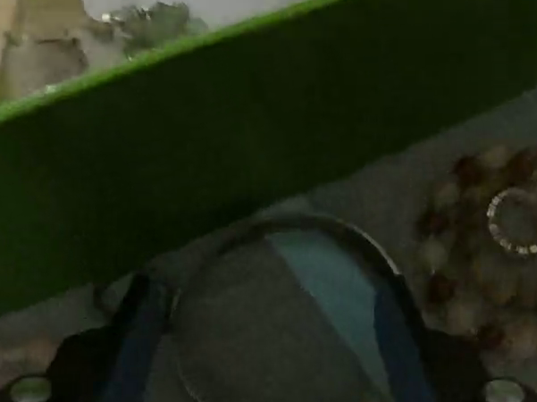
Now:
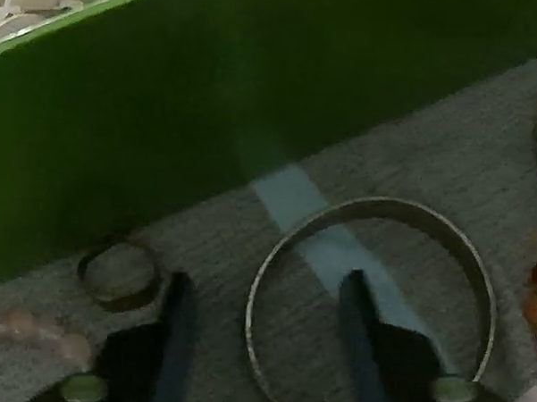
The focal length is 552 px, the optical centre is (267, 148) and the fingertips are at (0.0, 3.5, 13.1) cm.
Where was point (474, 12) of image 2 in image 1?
[473, 52]
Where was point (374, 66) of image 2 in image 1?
[378, 106]
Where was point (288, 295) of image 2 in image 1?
[291, 319]
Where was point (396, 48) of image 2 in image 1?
[399, 89]
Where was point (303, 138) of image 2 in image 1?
[309, 173]
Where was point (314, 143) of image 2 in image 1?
[319, 177]
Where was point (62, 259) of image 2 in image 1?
[78, 288]
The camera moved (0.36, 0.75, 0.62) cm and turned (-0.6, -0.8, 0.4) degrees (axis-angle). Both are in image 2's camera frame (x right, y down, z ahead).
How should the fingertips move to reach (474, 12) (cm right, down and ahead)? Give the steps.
Same point in image 1: (473, 52)
Lens distortion: too large to triangulate
Estimated depth ~ 12.8 cm
Right of the camera ~ 5.2 cm
Down from the camera ~ -3.4 cm
From the fingertips = (right, down, depth) - fingertips = (5.2, -3.4, 12.8) - (0.0, 3.5, 13.1) = (5.2, -6.9, -0.3) cm
Would the fingertips close on that exact spot? no
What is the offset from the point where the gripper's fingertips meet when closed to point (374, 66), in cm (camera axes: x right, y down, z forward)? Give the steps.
Same point in image 1: (378, 106)
Lens distortion: small
Without the rotation = (378, 106) rotated by (0.6, 0.8, -0.4) degrees = (386, 99)
Disparity in y = 99 - 66 = 33 px
Pixels from centre = 99 - 148 = -49 px
Depth = (focal length * move down - pixels from centre * move ahead) / disparity = (552 * 0.75 - (-49) * 0.62) / 33 = (414 - (-30.38)) / 33 = 444.38 / 33 = 13.5 cm
Right of the camera = (x - centre x) * depth / focal length = (374 - 267) * 13.5 / 552 = 2.6 cm
Down from the camera = (y - centre y) * depth / focal length = (66 - 148) * 13.5 / 552 = -2.0 cm
From the fingertips = (right, down, depth) - fingertips = (2.6, -2.0, 13.5) - (0.0, 3.5, 13.1) = (2.6, -5.5, 0.4) cm
Would the fingertips close on that exact spot? no
